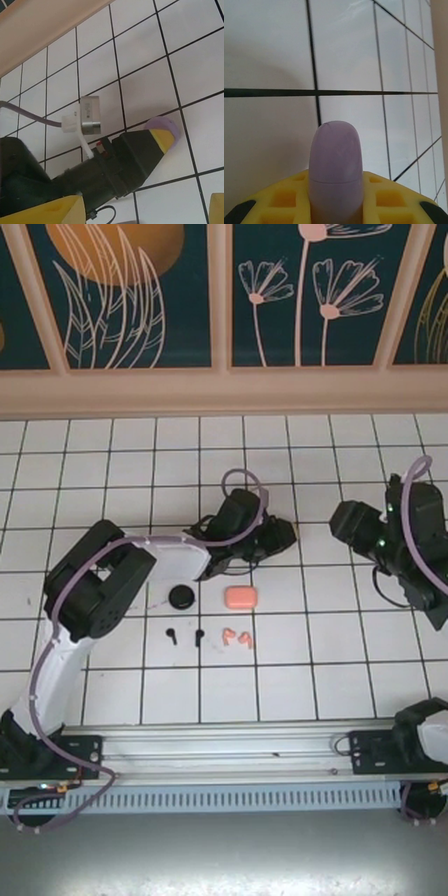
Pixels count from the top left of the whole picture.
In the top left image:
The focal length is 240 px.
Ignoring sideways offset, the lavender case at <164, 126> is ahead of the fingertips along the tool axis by 8.5 in.
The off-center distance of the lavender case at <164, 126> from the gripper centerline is 1.1 in right.
